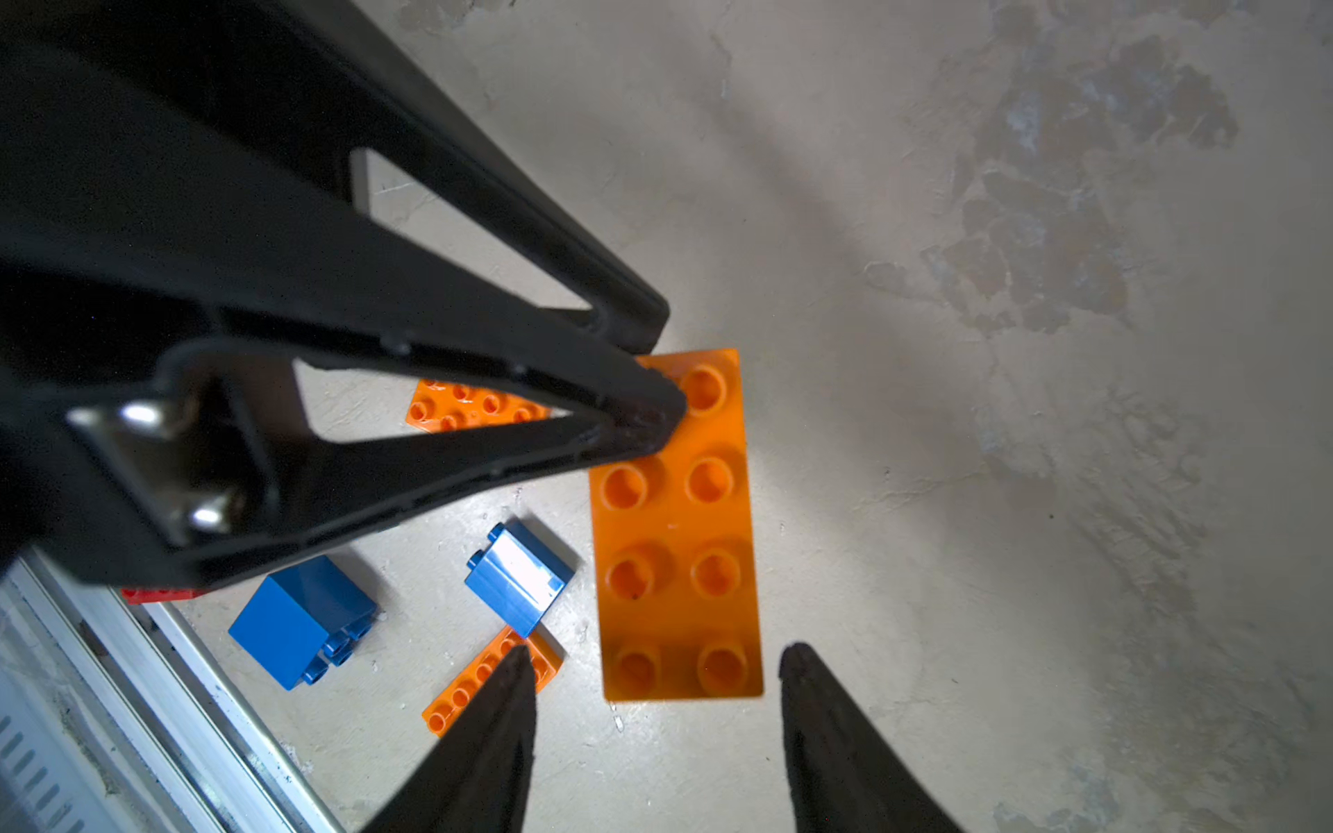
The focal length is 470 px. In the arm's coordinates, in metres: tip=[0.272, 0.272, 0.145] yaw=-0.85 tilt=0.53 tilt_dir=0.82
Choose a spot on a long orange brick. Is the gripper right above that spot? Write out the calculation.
Long orange brick: pixel (677, 534)
Spot straight below the gripper: (663, 663)
Gap right in the image ≈ 0.003 m
Gap up in the image ≈ 0.026 m
Image right, in the arm's axes = (cos(yaw), sin(yaw)) = (cos(-0.85), sin(-0.85)) = (0.660, -0.751)
Image up, in the arm's axes = (-sin(yaw), cos(yaw)) = (0.751, 0.660)
Move = gap right × image right + gap up × image up = 0.003 × (0.660, -0.751) + 0.026 × (0.751, 0.660) = (0.022, 0.015) m
New position = tip + move = (0.272, 0.272) + (0.022, 0.015) = (0.294, 0.287) m
Distance to move = √(0.022² + 0.015²) = 0.027 m
Lined up (within 0.02 m)? 0.027 ≥ 0.02, so no
